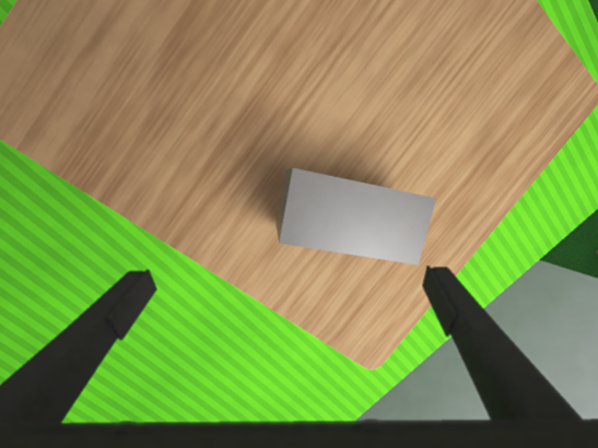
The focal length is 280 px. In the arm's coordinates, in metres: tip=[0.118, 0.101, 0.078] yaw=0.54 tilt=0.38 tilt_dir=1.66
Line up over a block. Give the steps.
Block: at (352, 216)
Going straight down, the gripper lands at: (274, 211)
Offset right in the image ≈ 0.053 m
Offset up in the image ≈ 0.003 m
Image right, in the arm's axes = (cos(yaw), sin(yaw)) = (cos(0.54), sin(0.54)) = (0.858, 0.514)
Image up, in the arm's axes = (-sin(yaw), cos(yaw)) = (-0.514, 0.858)
Move = offset right × image right + offset up × image up = 0.053 × (0.858, 0.514) + 0.003 × (-0.514, 0.858) = (0.044, 0.030) m
Target = tip + move = (0.118, 0.101) + (0.044, 0.030) = (0.162, 0.131) m
Distance to move = √(0.044² + 0.030²) = 0.053 m
Already lined up (within 0.02 m)? 0.053 ≥ 0.02, so no
